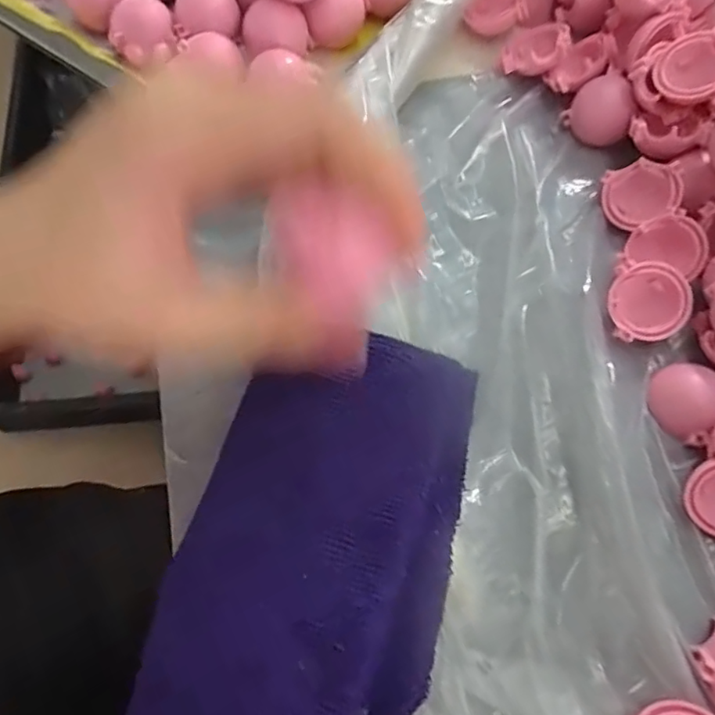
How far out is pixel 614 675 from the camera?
0.184 m

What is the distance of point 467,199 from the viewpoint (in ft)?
0.820

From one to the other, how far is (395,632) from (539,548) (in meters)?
0.058

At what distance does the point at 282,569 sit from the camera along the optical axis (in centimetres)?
18.4

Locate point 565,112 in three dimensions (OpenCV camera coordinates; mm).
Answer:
(96, -113, 263)

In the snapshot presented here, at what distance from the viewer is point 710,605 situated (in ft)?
0.637

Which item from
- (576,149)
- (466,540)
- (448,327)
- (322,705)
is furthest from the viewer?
(576,149)

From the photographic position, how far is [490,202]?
25.1 centimetres

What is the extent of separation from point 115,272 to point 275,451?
7.8 cm

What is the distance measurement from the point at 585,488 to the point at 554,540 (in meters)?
0.022

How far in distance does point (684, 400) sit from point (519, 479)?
73 millimetres

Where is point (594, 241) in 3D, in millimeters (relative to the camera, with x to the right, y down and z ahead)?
(100, -49, 241)

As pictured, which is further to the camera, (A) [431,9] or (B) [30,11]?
(B) [30,11]

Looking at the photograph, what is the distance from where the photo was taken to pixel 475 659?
185 mm

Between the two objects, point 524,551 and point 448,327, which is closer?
point 524,551

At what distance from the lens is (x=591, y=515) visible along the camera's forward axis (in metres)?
0.199

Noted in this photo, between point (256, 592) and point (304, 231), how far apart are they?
11.5 centimetres

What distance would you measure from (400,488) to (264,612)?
0.191ft

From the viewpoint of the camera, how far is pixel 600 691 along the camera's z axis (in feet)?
0.598

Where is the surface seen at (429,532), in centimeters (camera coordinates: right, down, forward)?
(2.4, 5.8, 18.9)

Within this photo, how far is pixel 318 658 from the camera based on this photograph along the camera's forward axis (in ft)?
0.576

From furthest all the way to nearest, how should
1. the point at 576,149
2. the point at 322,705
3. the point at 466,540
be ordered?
the point at 576,149 → the point at 466,540 → the point at 322,705
